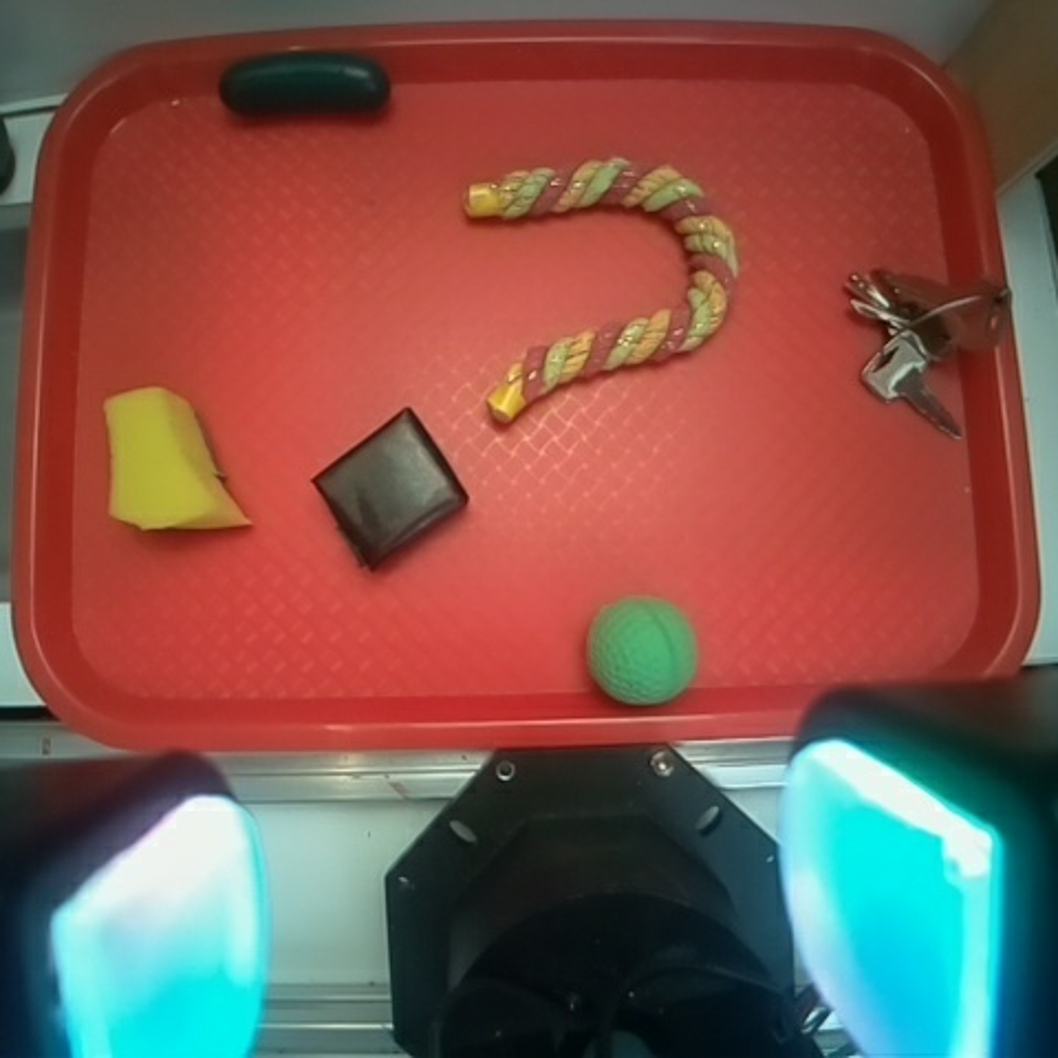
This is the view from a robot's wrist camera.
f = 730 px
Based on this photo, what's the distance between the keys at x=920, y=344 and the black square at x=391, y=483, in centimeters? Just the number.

22.5

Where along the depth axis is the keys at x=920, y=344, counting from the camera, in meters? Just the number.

0.297

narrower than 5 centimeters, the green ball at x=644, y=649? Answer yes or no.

yes

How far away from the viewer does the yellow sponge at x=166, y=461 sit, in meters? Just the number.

0.272

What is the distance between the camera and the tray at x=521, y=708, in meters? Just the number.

0.280

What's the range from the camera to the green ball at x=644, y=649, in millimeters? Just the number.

252

